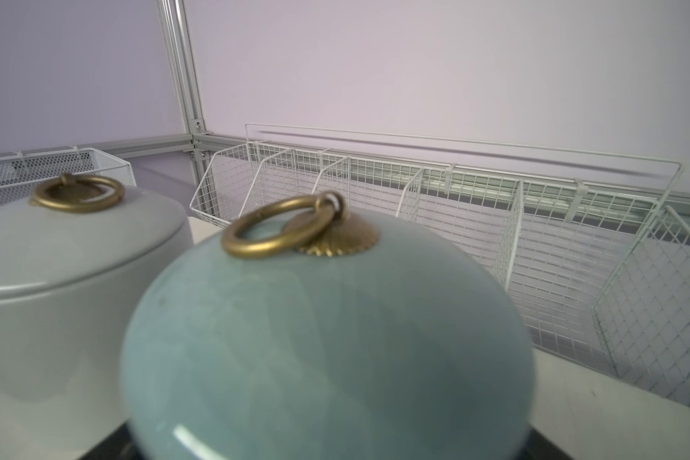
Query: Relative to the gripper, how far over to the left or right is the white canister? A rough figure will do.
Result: That's 8 cm to the left.
